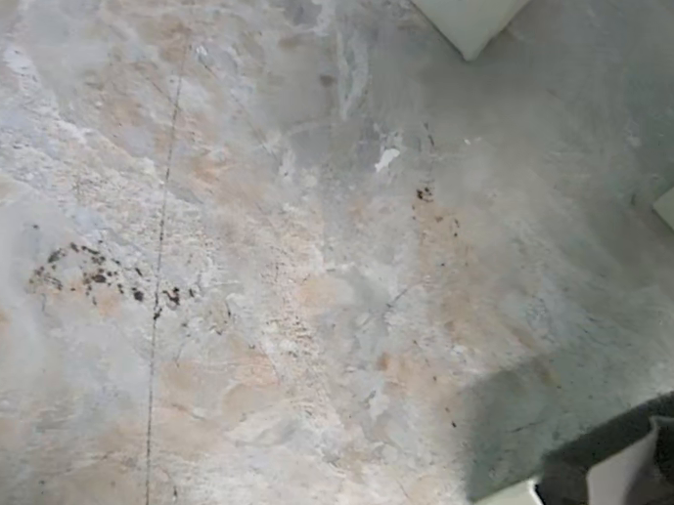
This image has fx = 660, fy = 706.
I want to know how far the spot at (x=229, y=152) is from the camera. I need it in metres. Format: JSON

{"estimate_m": 0.211}

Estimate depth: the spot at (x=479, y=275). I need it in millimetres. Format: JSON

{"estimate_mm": 223}

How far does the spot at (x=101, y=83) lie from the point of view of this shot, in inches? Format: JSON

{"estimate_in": 8.1}

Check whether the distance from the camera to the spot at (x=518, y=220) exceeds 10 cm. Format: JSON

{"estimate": true}

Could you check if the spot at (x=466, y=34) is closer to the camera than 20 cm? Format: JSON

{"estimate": false}

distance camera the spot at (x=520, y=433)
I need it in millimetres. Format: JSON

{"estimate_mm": 206}

